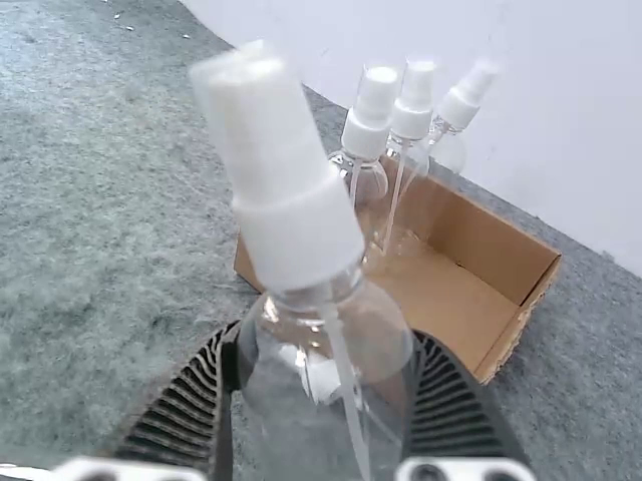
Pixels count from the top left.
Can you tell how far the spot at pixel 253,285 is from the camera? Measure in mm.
Estimated at 286 millimeters.

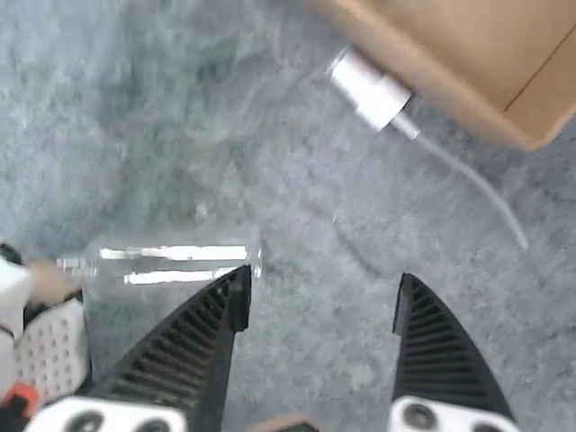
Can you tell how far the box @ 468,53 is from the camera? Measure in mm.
Estimated at 219 millimeters.

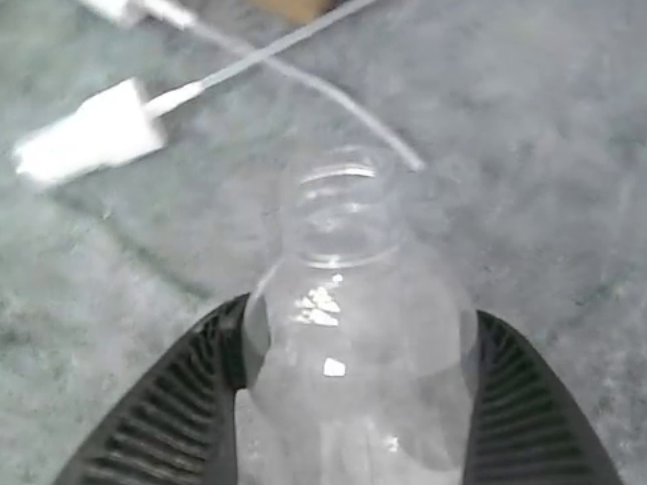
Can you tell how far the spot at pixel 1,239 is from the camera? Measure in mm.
Estimated at 212 millimeters.

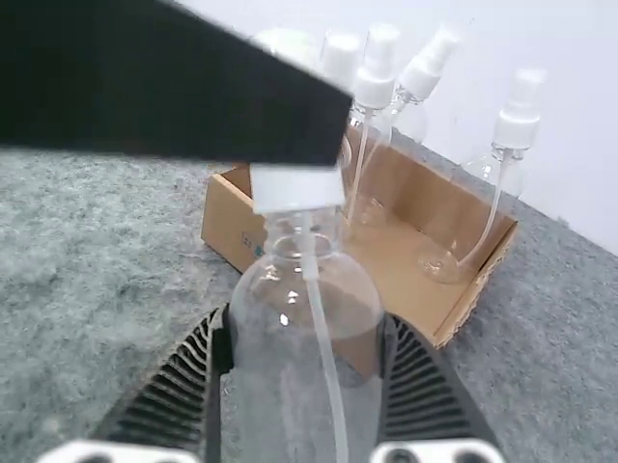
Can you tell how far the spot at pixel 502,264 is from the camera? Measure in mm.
Estimated at 354 millimeters.

